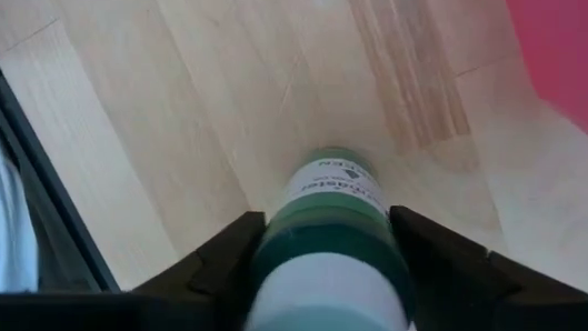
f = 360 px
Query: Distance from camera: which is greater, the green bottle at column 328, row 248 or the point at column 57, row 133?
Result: the point at column 57, row 133
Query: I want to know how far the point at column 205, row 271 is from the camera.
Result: 64 mm
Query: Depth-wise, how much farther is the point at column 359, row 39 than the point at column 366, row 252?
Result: 61 mm
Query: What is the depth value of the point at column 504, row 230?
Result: 140 mm
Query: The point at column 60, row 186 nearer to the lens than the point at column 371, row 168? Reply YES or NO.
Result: NO
